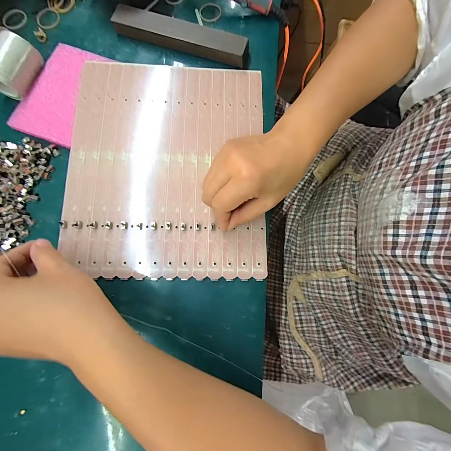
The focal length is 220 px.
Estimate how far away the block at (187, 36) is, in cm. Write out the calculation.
Edges: (111, 15), (247, 54)
Actual span: about 19.9 cm
Apparent span = sqrt((247 - 111)^2 + (54 - 15)^2) = 141 px
Distance = focal length * actual span / apparent span = 220 * 19.9 / 141 = 31.0 cm
